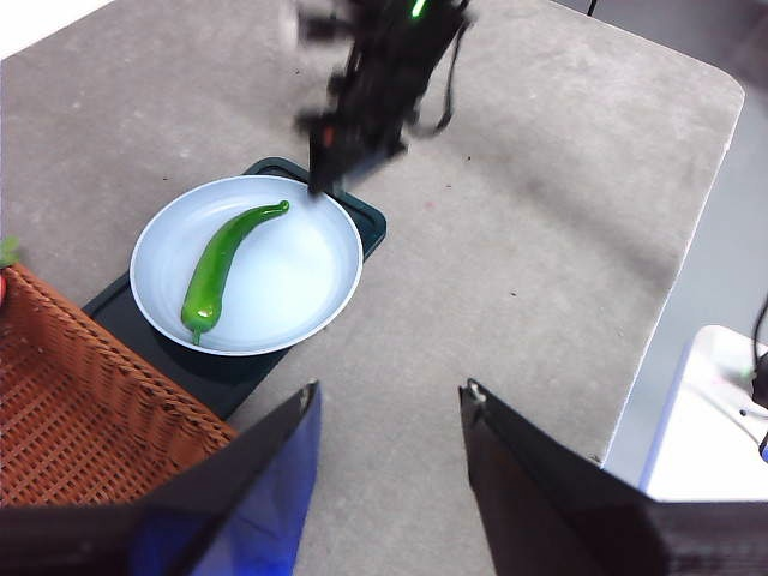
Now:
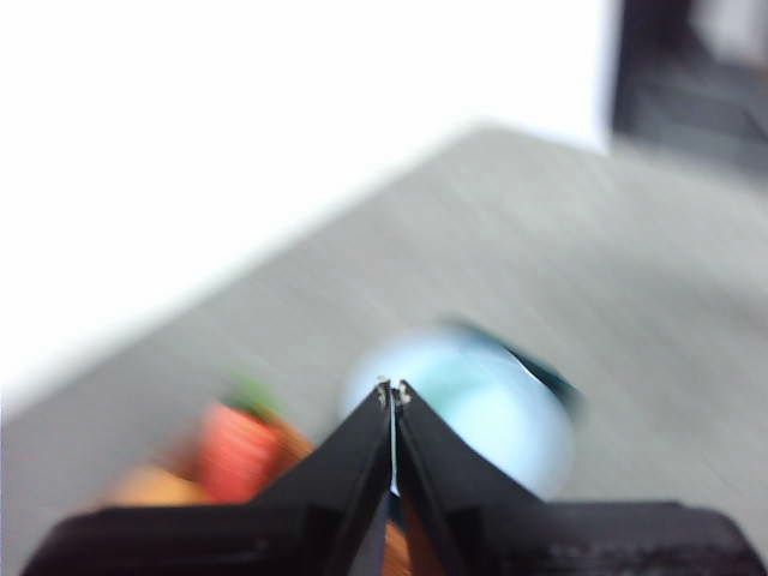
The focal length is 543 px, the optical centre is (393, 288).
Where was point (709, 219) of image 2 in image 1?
[526, 34]
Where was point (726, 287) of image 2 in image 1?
[534, 107]
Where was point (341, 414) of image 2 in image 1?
[111, 261]
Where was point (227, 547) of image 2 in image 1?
on the gripper
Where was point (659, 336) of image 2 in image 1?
[467, 159]
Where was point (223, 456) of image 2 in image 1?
out of view
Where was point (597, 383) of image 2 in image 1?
[404, 210]
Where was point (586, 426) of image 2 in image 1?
[390, 255]
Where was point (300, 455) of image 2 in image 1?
[47, 312]
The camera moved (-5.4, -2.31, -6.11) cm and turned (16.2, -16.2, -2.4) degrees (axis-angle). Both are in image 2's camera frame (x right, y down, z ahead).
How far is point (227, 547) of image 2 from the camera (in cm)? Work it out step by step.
Same point in image 1: it moves with the camera, so can't triangulate
Depth ≈ 5.2 cm
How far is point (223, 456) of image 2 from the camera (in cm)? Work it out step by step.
Same point in image 1: out of view, so can't triangulate
Depth ≈ 51.4 cm
